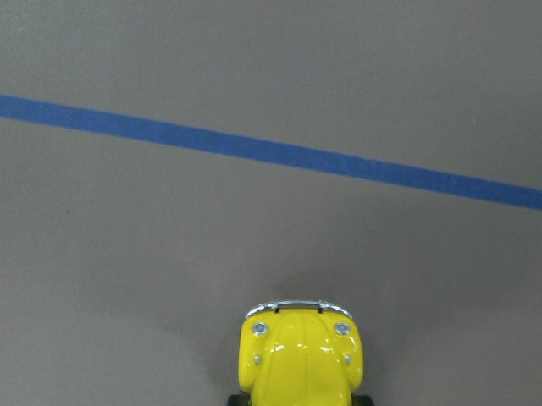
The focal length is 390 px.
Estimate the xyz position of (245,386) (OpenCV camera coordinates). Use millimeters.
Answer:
(-9, 65, 139)

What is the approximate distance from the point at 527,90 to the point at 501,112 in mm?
19

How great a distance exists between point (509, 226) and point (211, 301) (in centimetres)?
14.7

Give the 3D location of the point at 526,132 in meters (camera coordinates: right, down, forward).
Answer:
(0.128, -0.036, 0.196)

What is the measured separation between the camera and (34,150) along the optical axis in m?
0.17

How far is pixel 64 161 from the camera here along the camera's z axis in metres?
0.17

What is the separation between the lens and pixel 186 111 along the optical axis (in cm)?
17.7

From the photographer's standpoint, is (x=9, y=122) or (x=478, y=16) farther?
(x=478, y=16)

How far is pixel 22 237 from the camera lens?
16.5 centimetres

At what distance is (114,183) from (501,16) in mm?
207

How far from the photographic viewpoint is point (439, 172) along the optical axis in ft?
0.62

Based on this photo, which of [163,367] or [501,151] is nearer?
[163,367]

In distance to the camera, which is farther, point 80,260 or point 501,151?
point 501,151

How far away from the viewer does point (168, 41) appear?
0.587 feet

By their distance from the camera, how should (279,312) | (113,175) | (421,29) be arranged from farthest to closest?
(421,29) > (113,175) > (279,312)

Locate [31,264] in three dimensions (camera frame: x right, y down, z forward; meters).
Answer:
(-0.100, 0.025, 0.165)

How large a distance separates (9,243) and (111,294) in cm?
4.7

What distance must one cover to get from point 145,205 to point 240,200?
0.04m

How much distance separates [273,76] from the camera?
0.18 m

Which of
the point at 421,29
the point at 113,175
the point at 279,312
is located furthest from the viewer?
the point at 421,29

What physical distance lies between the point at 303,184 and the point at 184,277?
0.07 meters

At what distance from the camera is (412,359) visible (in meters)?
0.18

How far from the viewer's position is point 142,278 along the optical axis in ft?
0.56
